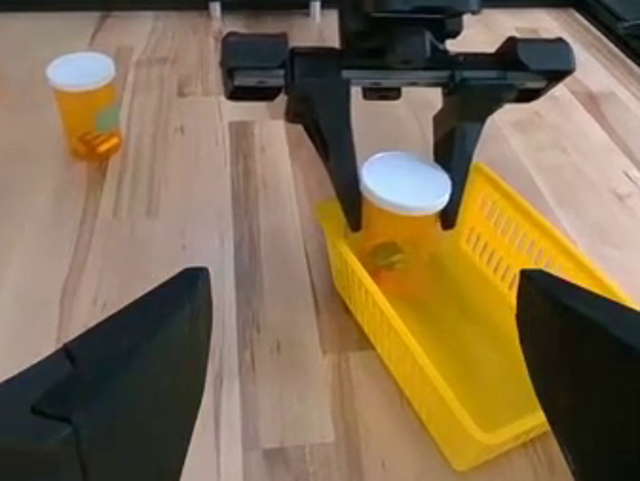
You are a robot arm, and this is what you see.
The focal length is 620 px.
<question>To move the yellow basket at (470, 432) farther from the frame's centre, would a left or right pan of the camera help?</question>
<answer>left</answer>
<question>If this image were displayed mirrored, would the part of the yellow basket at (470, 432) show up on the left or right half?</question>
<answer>left</answer>
